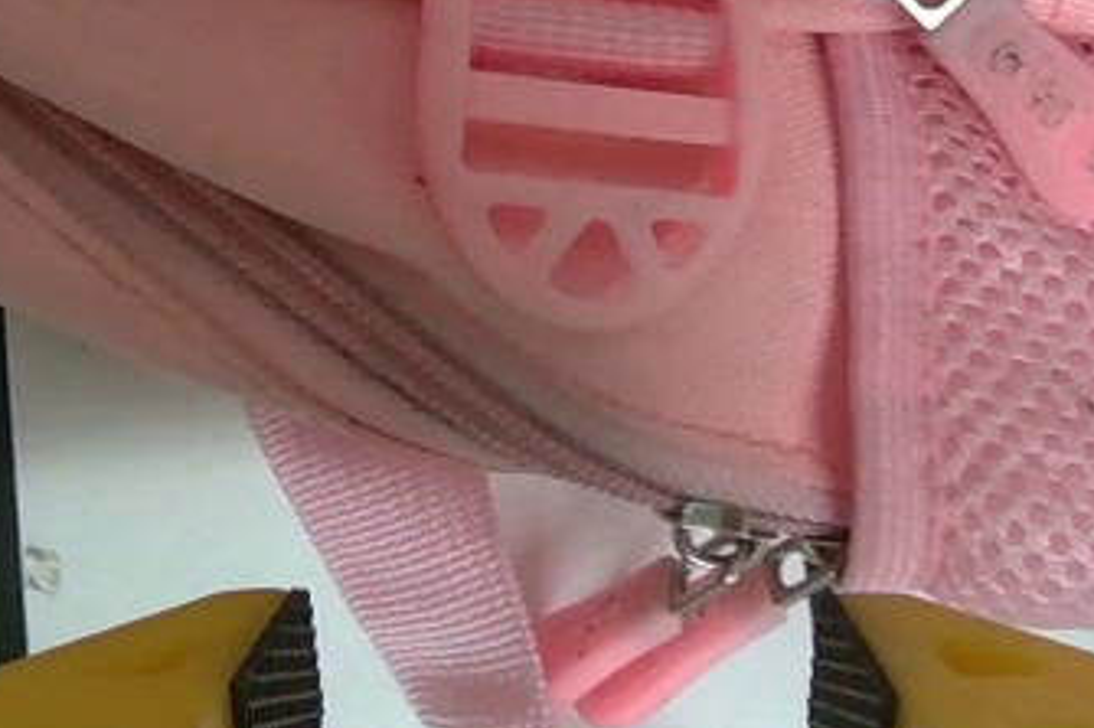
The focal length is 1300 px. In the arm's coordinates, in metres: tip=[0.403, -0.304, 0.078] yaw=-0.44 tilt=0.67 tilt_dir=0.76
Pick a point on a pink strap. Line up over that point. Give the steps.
Pink strap: at (439, 605)
Where the gripper would land: (429, 557)
Offset right in the image ≈ 0.002 m
Offset up in the image ≈ -0.006 m
Image right, in the arm's axes = (cos(yaw), sin(yaw)) = (cos(-0.44), sin(-0.44)) = (0.905, -0.426)
Image up, in the arm's axes = (-sin(yaw), cos(yaw)) = (0.426, 0.905)
Move = offset right × image right + offset up × image up = 0.002 × (0.905, -0.426) + (-0.006) × (0.426, 0.905) = (-0.001, -0.006) m
Goal = tip + move = (0.403, -0.304) + (-0.001, -0.006) = (0.402, -0.310) m
Distance to move = √((-0.001)² + (-0.006)²) = 0.006 m
Lined up before moving (within 0.02 m)? 0.006 < 0.02, so yes
